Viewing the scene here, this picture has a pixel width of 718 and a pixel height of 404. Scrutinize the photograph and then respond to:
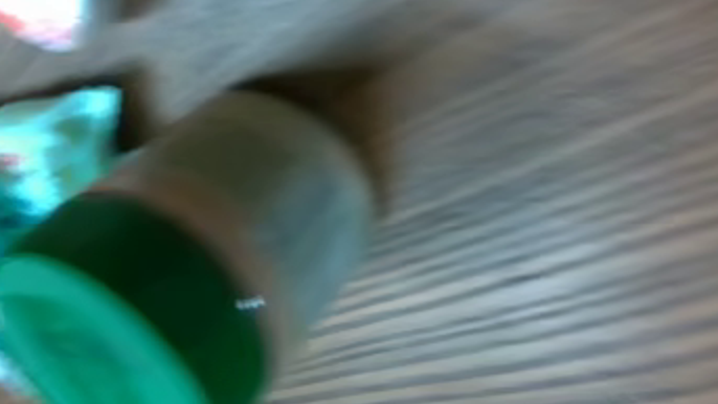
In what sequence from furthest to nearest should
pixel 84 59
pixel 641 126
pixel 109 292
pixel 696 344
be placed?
pixel 84 59 > pixel 696 344 > pixel 641 126 > pixel 109 292

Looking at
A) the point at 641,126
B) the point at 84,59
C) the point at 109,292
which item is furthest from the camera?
the point at 84,59

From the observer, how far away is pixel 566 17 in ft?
0.481

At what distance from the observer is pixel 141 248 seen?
0.129m

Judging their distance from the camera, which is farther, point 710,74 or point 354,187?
point 354,187

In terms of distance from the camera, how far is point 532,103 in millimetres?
160

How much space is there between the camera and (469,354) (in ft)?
0.689

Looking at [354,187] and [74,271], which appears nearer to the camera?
[74,271]

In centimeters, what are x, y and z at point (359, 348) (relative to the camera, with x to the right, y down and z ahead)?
(-0.1, 4.9, 23.0)

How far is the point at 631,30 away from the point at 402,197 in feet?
0.231

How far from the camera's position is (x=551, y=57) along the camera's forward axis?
152 mm

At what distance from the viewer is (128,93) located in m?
0.212

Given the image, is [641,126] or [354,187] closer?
[641,126]

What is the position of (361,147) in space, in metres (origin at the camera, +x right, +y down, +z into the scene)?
(0.000, -0.015, 0.186)

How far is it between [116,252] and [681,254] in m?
0.125

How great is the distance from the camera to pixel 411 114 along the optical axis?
6.85 inches

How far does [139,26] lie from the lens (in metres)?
0.195

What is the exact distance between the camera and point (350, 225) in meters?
0.173

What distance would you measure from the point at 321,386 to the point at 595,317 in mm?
107

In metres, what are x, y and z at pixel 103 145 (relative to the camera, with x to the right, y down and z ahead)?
(-0.080, -0.018, 0.205)

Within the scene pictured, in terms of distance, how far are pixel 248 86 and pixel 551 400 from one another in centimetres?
12.6

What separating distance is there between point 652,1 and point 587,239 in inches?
2.31

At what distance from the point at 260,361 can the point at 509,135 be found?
0.078 meters
